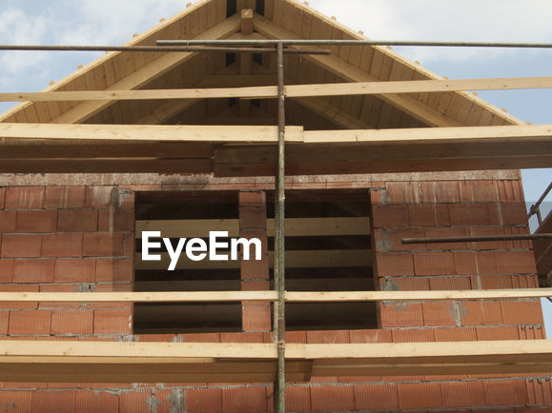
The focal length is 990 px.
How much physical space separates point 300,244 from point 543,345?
4423 millimetres

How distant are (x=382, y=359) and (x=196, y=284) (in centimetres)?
453

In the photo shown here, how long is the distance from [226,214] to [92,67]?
212cm

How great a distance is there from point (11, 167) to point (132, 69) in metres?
1.74

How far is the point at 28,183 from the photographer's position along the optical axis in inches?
396

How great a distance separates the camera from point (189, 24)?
10.6m

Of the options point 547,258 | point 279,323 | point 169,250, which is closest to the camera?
point 279,323

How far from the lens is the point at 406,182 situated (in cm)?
1008

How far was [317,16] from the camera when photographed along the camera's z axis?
10.2 meters

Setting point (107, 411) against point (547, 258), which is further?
point (547, 258)

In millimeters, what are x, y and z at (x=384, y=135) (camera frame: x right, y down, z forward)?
(991, -646, 9023)

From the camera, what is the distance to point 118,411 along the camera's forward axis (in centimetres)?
902

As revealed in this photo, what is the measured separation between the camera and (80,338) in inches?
365

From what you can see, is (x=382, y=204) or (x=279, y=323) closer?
(x=279, y=323)

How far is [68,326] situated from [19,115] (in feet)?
7.07

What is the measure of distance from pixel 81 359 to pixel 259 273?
2281 millimetres

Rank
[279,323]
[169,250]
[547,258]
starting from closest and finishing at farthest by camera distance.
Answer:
[279,323]
[169,250]
[547,258]

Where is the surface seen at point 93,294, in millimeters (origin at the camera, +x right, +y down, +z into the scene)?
(-1528, 741, 8314)

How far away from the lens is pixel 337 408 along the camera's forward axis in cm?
901

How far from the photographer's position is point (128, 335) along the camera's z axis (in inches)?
366

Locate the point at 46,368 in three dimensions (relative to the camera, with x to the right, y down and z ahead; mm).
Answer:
(-1916, 1356, 8242)

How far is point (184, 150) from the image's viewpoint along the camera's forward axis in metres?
9.37

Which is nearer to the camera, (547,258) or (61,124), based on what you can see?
(61,124)
